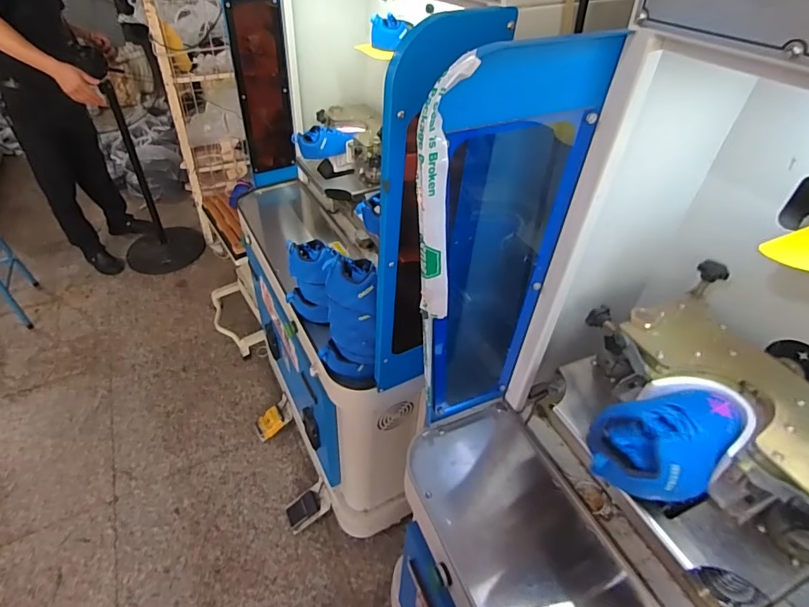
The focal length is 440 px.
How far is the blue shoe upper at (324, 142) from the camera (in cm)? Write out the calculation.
Edge pixels: (297, 150), (355, 133)
True size ≈ 16.0 cm
Size in the image = sqrt((355 - 297)^2 + (150 - 133)^2) = 60 px
Depth = focal length * true size / size in the image = 440 * 16.0 / 60 = 117.3 cm
